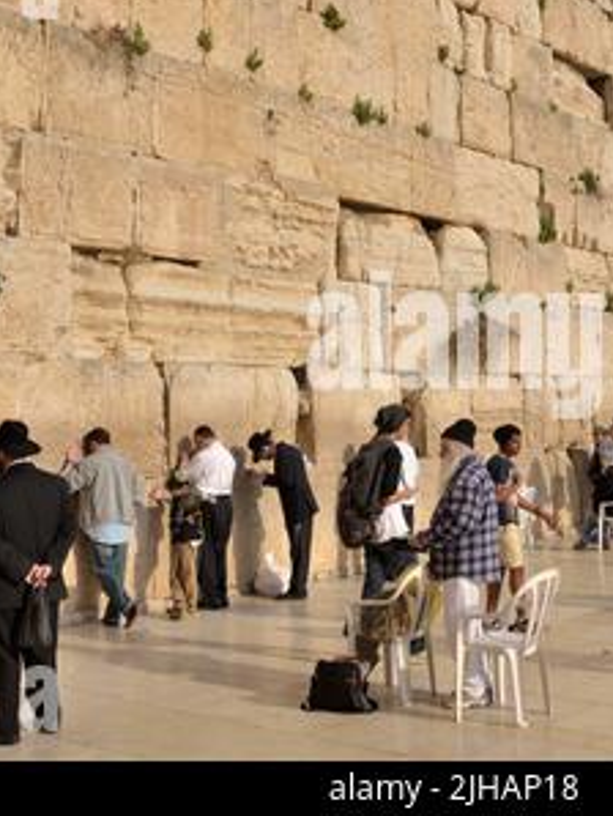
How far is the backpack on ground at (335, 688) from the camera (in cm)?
479.3
